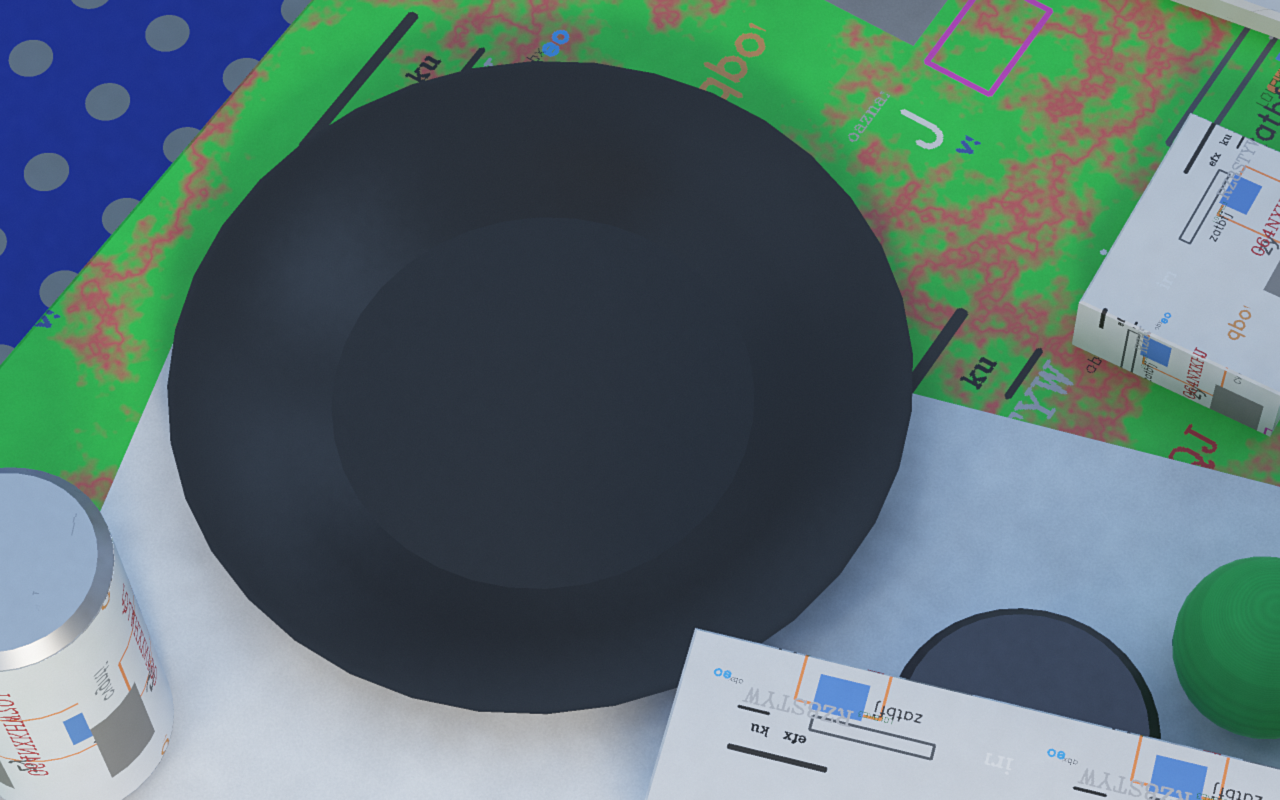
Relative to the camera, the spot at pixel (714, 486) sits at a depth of 43.0 in.
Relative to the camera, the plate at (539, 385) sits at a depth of 43.8 in.
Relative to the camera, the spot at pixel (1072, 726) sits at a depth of 35.2 in.
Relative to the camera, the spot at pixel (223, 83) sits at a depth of 76.1 in.
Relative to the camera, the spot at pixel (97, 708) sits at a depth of 38.9 in.
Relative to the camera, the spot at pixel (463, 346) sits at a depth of 44.2 in.
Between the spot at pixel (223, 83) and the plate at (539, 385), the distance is 34.1 in.
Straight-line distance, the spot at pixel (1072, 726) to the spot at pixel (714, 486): 9.0 in.
